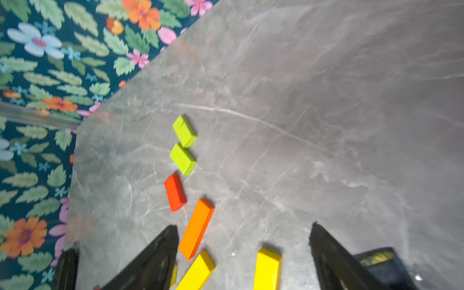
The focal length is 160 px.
- Would you say the lone yellow block is left or right of the gripper?
(A) right (B) left
- A
- My hand camera: how far up or down to the lone yellow block from my aim?
(A) down by 14.0cm (B) up by 14.0cm
- A
- Is the lone yellow block still farther away than 10cm along the line the tool tip is pointing?
(A) Yes (B) No
- B
